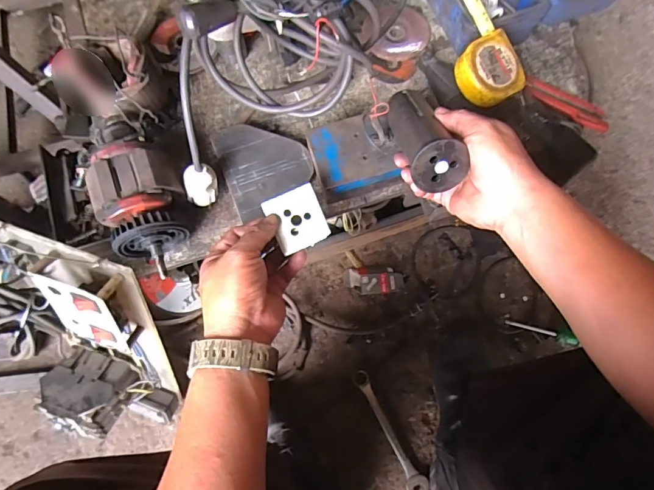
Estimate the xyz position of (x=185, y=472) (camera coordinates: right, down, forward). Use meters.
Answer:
(-0.100, 0.162, 0.311)

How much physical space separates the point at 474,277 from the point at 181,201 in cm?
56.0

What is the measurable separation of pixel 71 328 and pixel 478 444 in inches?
21.14

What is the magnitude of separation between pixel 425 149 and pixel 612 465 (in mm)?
370

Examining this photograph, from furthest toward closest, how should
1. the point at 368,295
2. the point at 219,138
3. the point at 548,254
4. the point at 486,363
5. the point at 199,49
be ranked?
the point at 368,295 → the point at 486,363 → the point at 219,138 → the point at 199,49 → the point at 548,254

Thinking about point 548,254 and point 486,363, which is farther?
point 486,363

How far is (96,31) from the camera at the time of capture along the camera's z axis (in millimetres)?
604

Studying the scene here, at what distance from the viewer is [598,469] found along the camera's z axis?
16.81 inches

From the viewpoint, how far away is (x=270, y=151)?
0.532 metres

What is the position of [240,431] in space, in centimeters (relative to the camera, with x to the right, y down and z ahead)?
(-6.6, 14.3, 33.3)

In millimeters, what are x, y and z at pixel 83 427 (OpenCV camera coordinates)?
(-334, 251, 609)

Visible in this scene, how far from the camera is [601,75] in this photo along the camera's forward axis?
0.909m

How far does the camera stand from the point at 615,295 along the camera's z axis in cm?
30.6

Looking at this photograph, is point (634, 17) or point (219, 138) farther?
point (634, 17)

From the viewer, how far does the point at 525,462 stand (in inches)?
19.76

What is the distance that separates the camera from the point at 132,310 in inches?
21.38

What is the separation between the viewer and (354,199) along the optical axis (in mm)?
529

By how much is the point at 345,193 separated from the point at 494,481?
40.5 cm

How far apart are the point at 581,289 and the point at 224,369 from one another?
0.289 metres

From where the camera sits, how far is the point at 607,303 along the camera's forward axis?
0.310 meters

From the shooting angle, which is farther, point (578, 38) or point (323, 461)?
point (578, 38)

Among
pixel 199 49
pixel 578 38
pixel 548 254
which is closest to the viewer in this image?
pixel 548 254

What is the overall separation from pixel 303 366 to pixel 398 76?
19.59 inches
